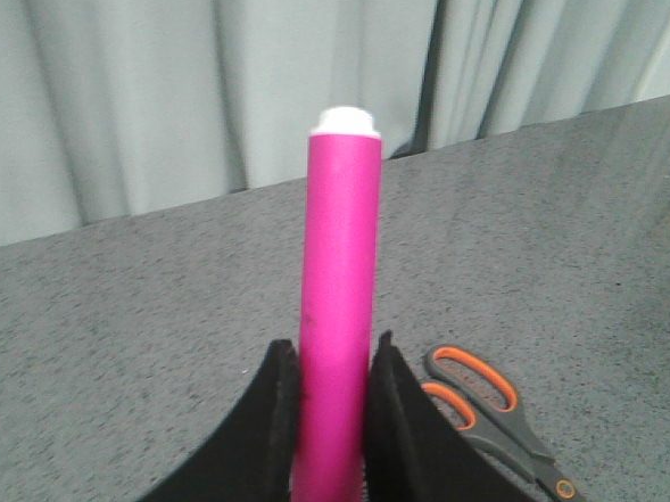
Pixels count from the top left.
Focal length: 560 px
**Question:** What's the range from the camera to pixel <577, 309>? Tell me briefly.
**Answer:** About 48.0cm from the camera.

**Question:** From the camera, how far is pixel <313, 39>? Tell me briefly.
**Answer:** Looks like 47.7cm.

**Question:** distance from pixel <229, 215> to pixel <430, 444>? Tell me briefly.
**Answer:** About 45.8cm, straight-line.

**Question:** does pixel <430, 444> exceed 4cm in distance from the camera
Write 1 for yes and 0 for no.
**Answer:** 1

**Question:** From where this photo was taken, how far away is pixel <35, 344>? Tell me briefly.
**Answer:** About 38.9cm from the camera.

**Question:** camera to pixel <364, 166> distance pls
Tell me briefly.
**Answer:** It's 10.0cm away.

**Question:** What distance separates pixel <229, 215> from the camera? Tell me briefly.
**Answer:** Its depth is about 51.8cm.

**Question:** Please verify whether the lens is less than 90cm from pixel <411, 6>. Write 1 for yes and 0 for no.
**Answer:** 1

